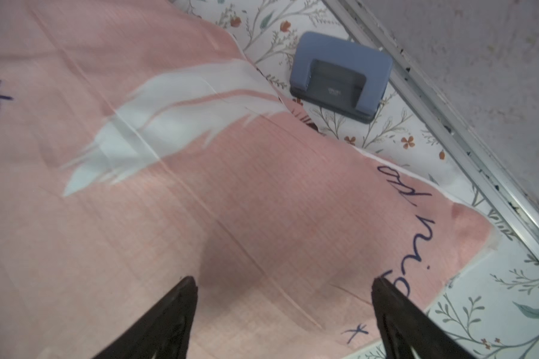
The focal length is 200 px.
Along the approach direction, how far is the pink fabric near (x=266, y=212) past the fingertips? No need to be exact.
around 0.03m
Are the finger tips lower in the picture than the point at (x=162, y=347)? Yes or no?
no
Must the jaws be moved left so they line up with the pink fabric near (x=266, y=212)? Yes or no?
yes
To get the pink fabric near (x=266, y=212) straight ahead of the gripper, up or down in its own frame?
up
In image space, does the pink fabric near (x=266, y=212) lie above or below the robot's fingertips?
above
